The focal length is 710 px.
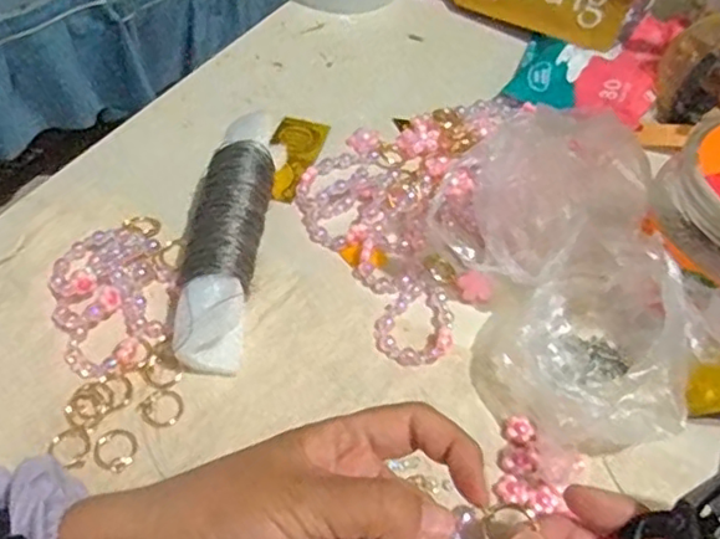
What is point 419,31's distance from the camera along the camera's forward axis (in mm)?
615

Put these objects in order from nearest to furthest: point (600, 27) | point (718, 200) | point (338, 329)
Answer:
1. point (718, 200)
2. point (338, 329)
3. point (600, 27)

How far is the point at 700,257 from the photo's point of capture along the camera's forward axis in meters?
0.38

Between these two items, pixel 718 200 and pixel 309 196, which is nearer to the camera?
pixel 718 200

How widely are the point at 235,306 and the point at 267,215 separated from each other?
107 millimetres

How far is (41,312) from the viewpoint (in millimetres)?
412

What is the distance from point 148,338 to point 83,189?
135 mm

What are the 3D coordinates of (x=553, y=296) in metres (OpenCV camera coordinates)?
(0.110, 0.015, 0.409)

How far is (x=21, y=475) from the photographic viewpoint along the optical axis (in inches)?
10.80

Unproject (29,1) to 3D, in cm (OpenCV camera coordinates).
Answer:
(-43.6, -35.4, 91.0)

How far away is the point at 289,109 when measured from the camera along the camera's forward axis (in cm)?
55.3

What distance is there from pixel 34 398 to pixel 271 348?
13.5cm

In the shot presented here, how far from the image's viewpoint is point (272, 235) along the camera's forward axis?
1.517ft

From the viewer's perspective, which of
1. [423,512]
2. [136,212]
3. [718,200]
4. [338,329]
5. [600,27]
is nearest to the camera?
[423,512]

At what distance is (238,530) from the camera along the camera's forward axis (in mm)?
258

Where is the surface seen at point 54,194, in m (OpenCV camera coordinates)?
(-0.209, -0.052, 0.473)

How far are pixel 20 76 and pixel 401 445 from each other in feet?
2.91

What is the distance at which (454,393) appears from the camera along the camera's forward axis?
1.324ft

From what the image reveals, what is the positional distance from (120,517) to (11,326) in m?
0.19

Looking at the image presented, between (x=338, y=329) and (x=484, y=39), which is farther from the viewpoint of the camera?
(x=484, y=39)

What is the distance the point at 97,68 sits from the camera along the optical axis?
102.6 cm

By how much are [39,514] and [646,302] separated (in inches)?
12.83

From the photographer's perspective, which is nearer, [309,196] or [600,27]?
[309,196]
